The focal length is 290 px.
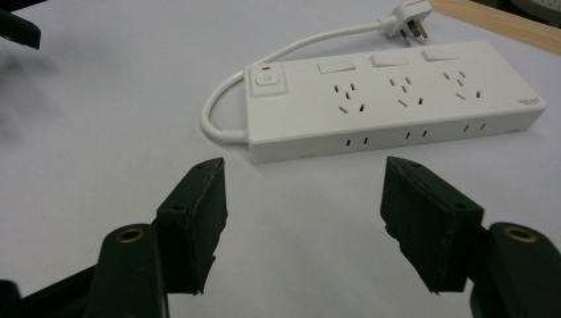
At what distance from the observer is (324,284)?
16.4 cm

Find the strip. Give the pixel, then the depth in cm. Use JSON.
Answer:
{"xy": [397, 100], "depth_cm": 21.2}

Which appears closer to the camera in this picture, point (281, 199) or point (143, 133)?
point (281, 199)

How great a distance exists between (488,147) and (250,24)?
266 millimetres

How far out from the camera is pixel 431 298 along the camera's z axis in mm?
157

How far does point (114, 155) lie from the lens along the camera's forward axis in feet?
0.738

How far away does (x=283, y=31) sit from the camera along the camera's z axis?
318 millimetres

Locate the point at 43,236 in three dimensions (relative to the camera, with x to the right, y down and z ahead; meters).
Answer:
(-0.156, 0.051, 0.188)

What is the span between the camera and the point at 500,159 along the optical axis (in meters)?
0.208

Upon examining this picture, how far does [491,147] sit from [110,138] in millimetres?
300

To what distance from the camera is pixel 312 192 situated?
0.199m

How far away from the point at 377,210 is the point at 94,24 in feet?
1.261

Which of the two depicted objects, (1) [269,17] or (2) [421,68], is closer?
(2) [421,68]

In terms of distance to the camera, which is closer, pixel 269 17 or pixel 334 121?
pixel 334 121

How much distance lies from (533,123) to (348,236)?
18.1 cm

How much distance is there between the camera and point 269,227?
7.32 inches

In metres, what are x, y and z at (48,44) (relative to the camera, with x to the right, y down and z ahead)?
(-0.264, -0.130, 0.326)

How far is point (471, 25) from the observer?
1.000 ft
